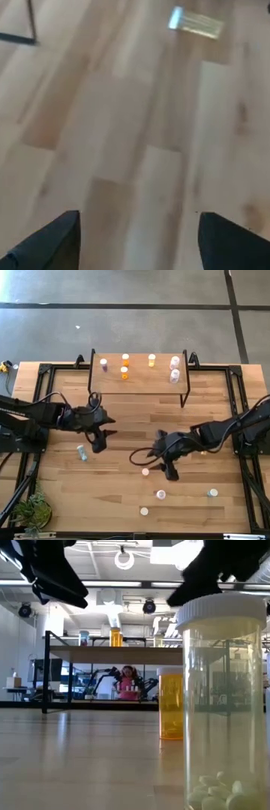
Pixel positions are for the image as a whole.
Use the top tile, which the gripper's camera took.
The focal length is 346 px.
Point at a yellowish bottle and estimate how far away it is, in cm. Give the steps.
Position in the image: (199, 22)
Opposite edges: (170, 16), (221, 31)
Span in the image = sqrt((221 - 170)^2 + (31 - 16)^2) = 53 px
True span: about 6.8 cm
Depth = focal length * true span / span in the image = 346 * 6.8 / 53 = 44.4 cm
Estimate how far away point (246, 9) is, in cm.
48.1
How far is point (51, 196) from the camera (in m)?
0.314
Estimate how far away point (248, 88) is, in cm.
39.8
